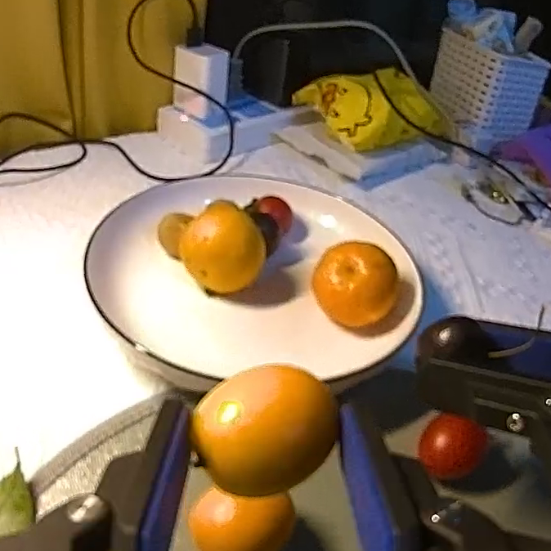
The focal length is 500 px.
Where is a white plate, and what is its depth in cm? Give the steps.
Pixel: (194, 337)
Opposite edges: (87, 284), (422, 280)
Size in pixels = √((422 − 87)² + (284 − 280)²) = 335 px
True size ≈ 17.4 cm
Depth = focal length × true size / size in pixels = 500 × 17.4 / 335 = 26.0 cm
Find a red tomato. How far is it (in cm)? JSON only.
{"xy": [453, 444], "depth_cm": 18.9}
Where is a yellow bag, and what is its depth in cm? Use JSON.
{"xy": [353, 105], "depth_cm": 39.0}
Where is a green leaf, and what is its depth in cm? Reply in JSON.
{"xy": [3, 511], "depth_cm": 16.2}
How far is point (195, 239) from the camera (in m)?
0.246
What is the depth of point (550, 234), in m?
0.371
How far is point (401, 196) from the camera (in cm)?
39.3
